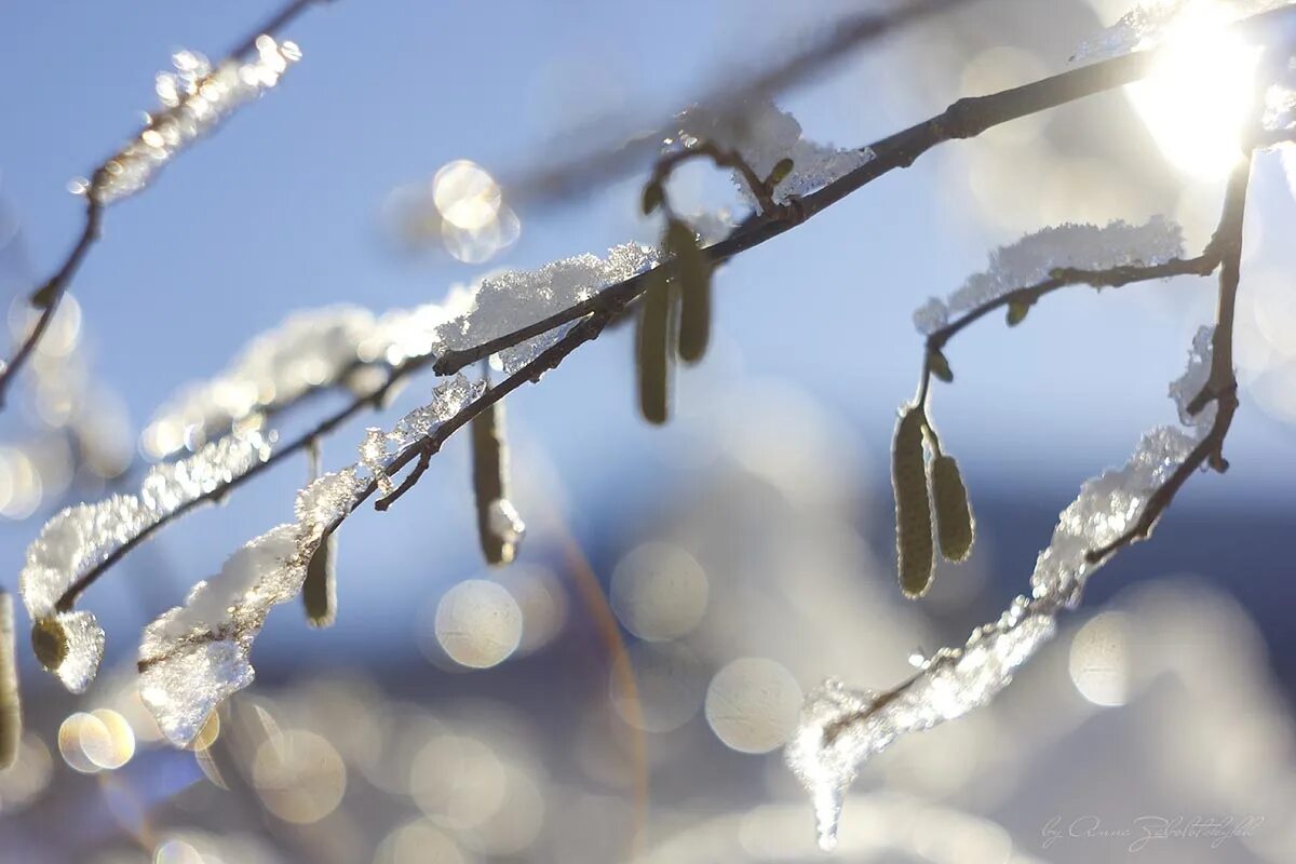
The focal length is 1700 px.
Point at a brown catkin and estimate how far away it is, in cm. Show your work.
Position in the image: (912, 507)
Opposite edges: (907, 409), (915, 596)
Size in the image = sqrt((915 - 907)^2 + (596 - 409)^2) = 187 px
True size ≈ 2.6 cm
Depth = focal length * true size / size in the image = 1700 * 2.6 / 187 = 23.6 cm
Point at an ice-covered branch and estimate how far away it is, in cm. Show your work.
Position in the image: (844, 184)
Opposite edges: (440, 370), (1145, 54)
Size in the image = sqrt((1145 - 440)^2 + (370 - 54)^2) = 773 px
True size ≈ 9.5 cm
Depth = focal length * true size / size in the image = 1700 * 9.5 / 773 = 20.9 cm
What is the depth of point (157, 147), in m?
0.23
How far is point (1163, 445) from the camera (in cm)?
24.6
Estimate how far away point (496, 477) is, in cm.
24.6
